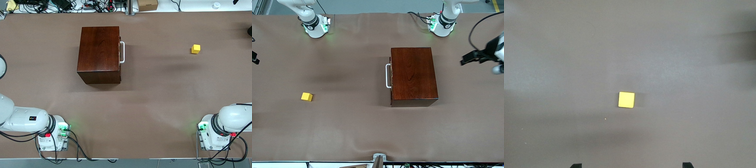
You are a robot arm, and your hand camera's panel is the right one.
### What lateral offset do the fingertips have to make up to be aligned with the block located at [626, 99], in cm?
Left: 4.0 centimeters.

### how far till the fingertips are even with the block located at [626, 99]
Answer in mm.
Approx. 388 millimeters.

